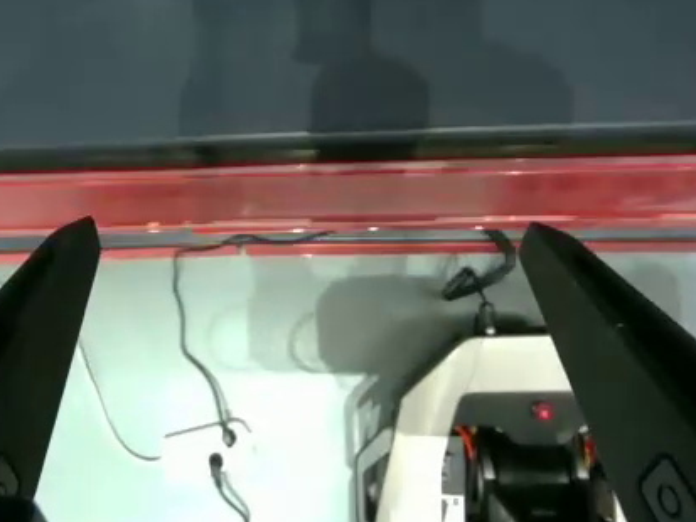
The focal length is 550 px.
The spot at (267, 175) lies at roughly 19.5 centimeters from the camera.
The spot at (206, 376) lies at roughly 105.8 centimeters from the camera.
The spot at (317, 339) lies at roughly 105.4 centimeters from the camera.
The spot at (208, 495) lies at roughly 109.2 centimeters from the camera.
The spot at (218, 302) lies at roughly 104.2 centimeters from the camera.
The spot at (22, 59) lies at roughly 19.1 centimeters from the camera.
